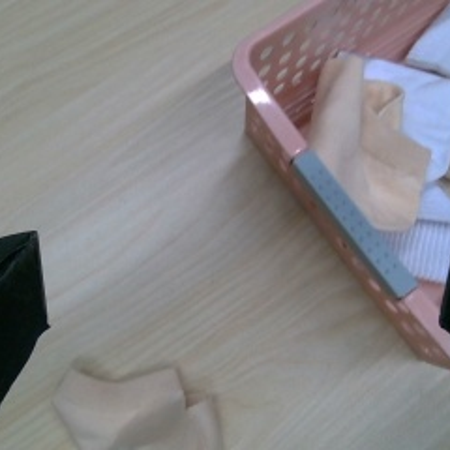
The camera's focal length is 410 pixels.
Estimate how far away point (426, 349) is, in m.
0.228
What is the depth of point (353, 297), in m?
0.260
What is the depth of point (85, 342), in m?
0.259
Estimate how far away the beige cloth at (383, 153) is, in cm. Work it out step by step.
True size ≈ 9.4 cm
Edge pixels: (321, 74), (419, 199)
Size in the image = √((419 − 321)² + (199 − 74)²) = 159 px
Depth = focal length × true size ÷ size in the image = 410 × 9.4 ÷ 159 = 24.2 cm
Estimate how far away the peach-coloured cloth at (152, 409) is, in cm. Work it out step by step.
True size ≈ 9.7 cm
Edge pixels: (57, 409), (214, 409)
Size in the image = 214 − 57 = 157 px
Depth = focal length × true size ÷ size in the image = 410 × 9.7 ÷ 157 = 25.3 cm
